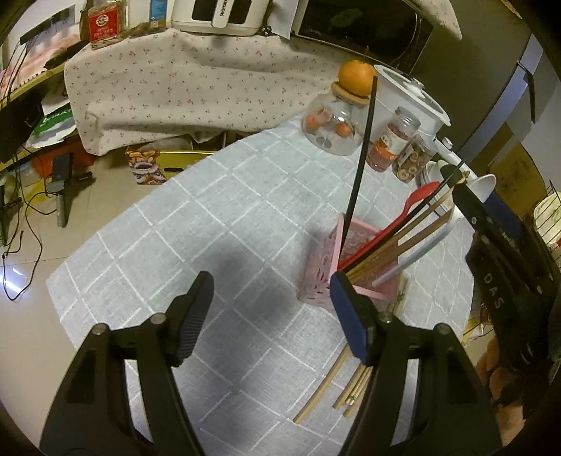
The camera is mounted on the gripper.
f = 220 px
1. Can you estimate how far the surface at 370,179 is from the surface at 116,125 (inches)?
25.0
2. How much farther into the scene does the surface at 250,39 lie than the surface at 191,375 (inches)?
8.1
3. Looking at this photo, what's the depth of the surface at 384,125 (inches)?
15.9
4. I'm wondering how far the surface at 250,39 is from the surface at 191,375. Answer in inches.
25.5
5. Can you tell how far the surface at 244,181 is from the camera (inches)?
12.9
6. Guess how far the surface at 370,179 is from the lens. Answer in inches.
15.9
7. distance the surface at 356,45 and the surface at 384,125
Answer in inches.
10.0
